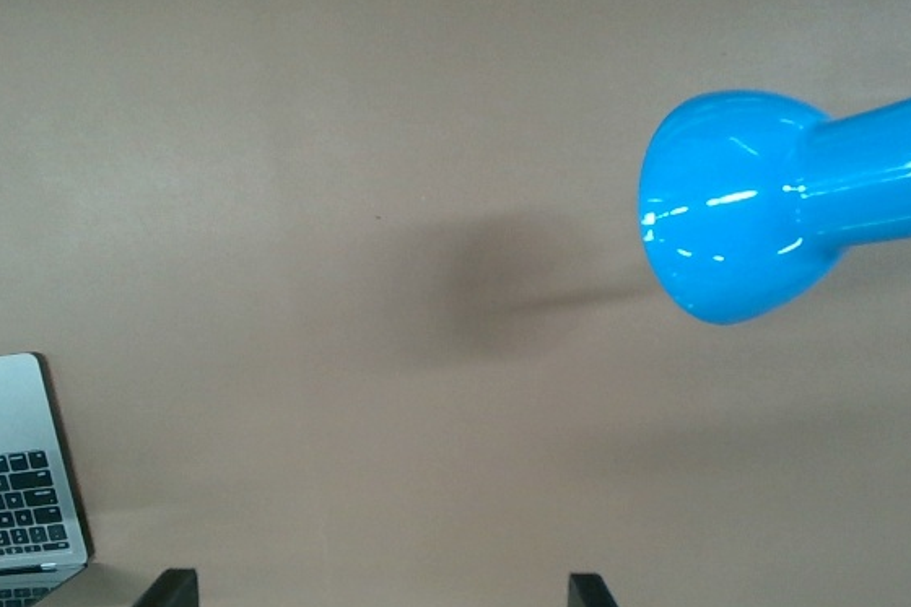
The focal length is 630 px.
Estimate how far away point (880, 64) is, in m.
0.503
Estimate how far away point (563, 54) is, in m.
0.511
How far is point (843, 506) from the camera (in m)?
0.572
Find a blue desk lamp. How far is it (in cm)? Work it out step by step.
Position in the image: (760, 187)
Edge pixels: (792, 99), (794, 296)
Size in pixels = √((794 - 792)² + (296 - 99)²) = 197 px
Actual size ≈ 8.9 cm
Distance = focal length · actual size / size in pixels = 630 · 8.9 / 197 = 28.5 cm
